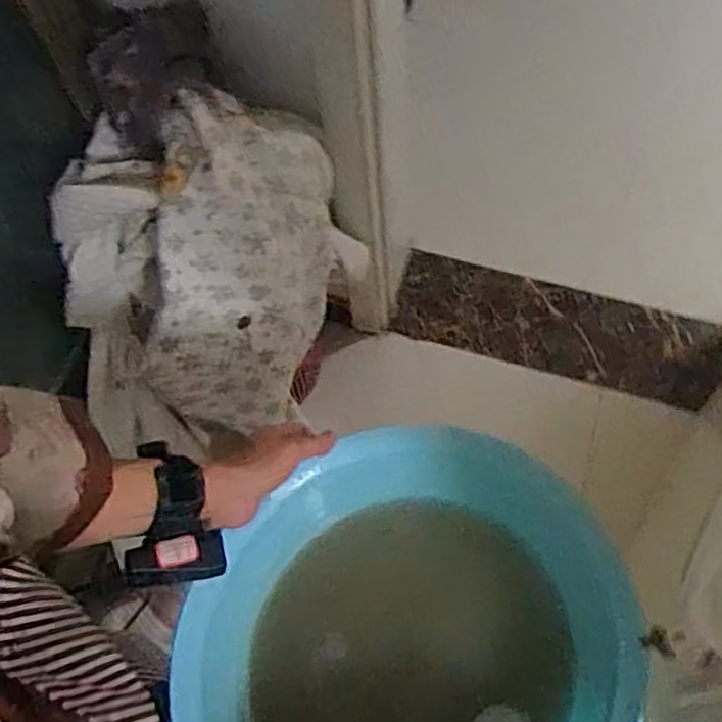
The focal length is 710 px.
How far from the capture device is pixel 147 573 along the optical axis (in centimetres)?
54.0

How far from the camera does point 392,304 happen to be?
1.650 metres

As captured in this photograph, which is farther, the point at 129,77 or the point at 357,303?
the point at 357,303

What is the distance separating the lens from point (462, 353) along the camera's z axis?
1.624m

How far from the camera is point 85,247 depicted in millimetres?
1071

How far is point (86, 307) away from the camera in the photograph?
1.145m

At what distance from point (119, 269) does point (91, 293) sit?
7.0 centimetres

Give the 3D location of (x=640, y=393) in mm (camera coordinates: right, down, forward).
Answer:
(626, 73, 1543)

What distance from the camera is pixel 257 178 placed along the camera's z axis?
102.9cm

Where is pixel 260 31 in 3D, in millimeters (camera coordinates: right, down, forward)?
(-144, -483, 1076)

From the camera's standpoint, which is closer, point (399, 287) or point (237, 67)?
point (237, 67)

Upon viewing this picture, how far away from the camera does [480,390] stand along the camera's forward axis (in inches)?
63.50

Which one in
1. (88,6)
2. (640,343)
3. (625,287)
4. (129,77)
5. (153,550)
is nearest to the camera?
(153,550)

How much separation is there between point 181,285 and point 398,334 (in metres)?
0.737

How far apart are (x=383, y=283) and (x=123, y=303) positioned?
24.87 inches

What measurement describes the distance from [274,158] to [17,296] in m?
0.555

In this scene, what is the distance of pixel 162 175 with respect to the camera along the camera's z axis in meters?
0.969

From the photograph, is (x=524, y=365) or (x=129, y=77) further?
(x=524, y=365)

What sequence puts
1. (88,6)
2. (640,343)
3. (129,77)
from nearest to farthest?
1. (129,77)
2. (88,6)
3. (640,343)

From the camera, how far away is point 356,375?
1.660 m

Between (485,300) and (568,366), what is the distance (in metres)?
0.247

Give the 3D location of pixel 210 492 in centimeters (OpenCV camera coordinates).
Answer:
(-11.7, 10.4, 57.5)

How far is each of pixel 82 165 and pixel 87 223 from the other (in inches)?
4.03
